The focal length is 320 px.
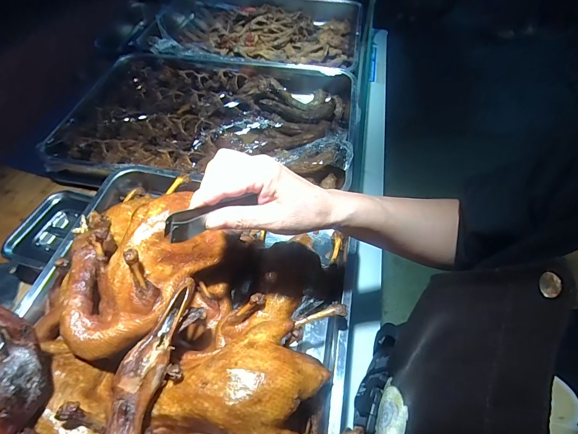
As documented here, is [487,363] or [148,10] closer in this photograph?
[487,363]

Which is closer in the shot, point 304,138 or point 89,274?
point 89,274

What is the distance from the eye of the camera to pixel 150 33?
848 millimetres

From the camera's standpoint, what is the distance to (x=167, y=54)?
32.63 inches

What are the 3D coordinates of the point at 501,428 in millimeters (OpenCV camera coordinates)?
(111, 110, 167)

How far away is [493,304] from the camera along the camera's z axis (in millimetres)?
218

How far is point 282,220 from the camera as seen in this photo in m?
0.26

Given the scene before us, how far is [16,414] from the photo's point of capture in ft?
0.79

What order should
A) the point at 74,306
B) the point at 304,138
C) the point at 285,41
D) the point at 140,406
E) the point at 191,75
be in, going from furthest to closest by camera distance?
1. the point at 285,41
2. the point at 191,75
3. the point at 304,138
4. the point at 74,306
5. the point at 140,406

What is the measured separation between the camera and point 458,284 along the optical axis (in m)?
0.26

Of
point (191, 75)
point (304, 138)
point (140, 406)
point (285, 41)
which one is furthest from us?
point (285, 41)

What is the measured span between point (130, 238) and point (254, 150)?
37.7cm

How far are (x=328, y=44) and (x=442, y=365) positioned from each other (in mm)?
927

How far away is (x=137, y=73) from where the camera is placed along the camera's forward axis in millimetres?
803

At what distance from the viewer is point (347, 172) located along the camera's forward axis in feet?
1.90

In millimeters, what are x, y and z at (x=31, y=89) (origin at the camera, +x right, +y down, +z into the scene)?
(-841, -416, 1045)

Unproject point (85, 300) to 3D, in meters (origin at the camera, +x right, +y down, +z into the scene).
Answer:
(-0.201, 0.082, 0.316)

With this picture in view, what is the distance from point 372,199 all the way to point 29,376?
322 mm

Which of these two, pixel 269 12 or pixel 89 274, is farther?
pixel 269 12

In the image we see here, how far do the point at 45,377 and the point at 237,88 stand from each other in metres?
0.66

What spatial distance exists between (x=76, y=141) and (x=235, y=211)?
1.755 ft

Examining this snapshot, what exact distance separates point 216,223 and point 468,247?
0.23 meters

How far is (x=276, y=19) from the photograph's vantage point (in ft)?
3.38
